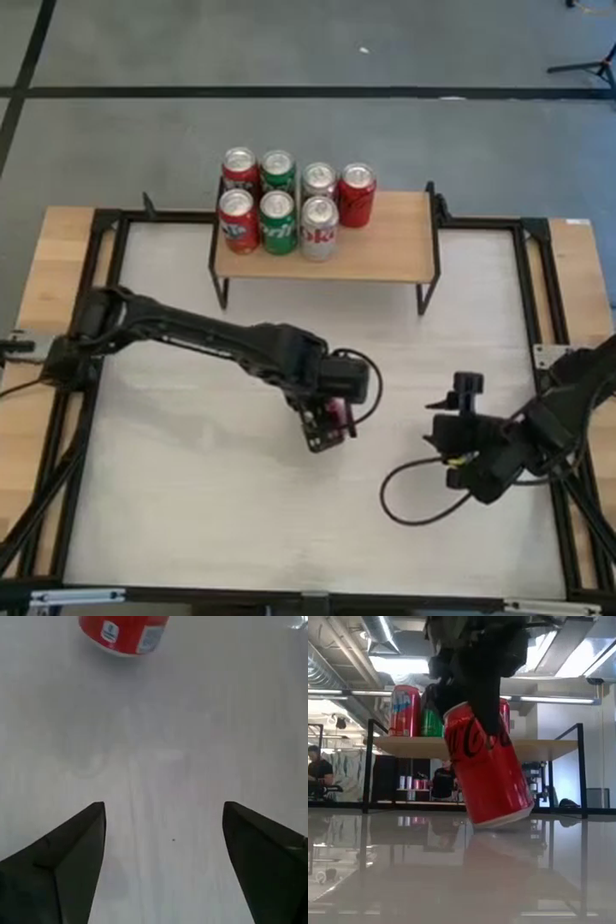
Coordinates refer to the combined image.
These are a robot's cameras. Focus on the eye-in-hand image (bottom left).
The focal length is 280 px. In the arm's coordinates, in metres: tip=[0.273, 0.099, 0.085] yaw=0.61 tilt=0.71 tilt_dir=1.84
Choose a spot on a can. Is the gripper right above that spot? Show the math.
Can: at (118, 631)
Where the gripper would land: (119, 834)
Gap right in the picture ~ -0.013 m
Gap up in the picture ~ 0.138 m
Picture right, in the arm's axes = (cos(yaw), sin(yaw)) = (cos(0.61), sin(0.61)) = (0.820, 0.573)
Picture up, in the arm's axes = (-sin(yaw), cos(yaw)) = (-0.573, 0.820)
Move = gap right * picture right + gap up * picture up = -0.013 * (0.820, 0.573) + 0.138 * (-0.573, 0.820) = (-0.090, 0.106) m
Target = tip + move = (0.273, 0.099) + (-0.090, 0.106) = (0.183, 0.205) m
Length of the move = sqrt((-0.090)**2 + 0.106**2) = 0.139 m
Lined up (within 0.02 m)? 0.139 >= 0.02, so no
